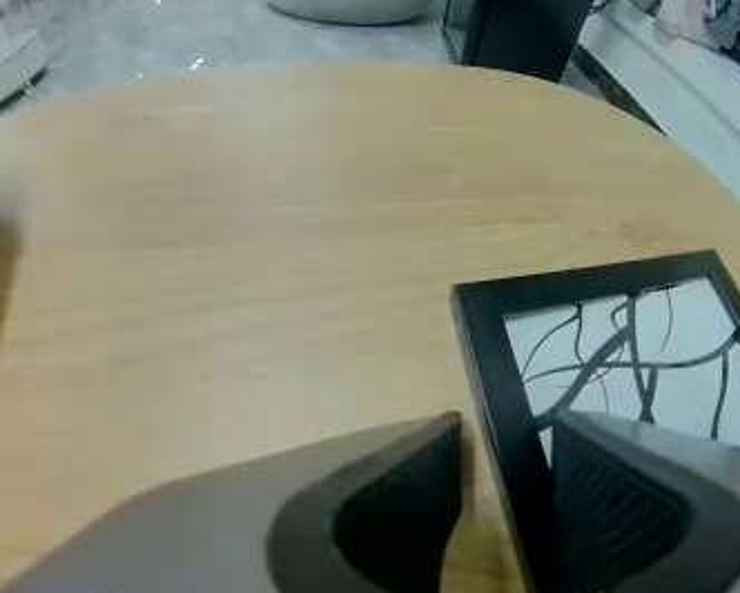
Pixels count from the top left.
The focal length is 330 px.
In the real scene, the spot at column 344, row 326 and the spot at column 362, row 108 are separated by 14 centimeters, point to point.
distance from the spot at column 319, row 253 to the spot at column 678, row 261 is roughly 17 centimeters
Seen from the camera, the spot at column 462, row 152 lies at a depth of 17 centimeters.
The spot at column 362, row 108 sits 19 centimeters from the camera.
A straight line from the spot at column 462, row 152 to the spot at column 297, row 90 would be 12 centimeters long.
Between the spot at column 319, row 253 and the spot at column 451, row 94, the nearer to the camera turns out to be the spot at column 319, row 253.
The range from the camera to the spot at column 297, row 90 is 20 centimeters.
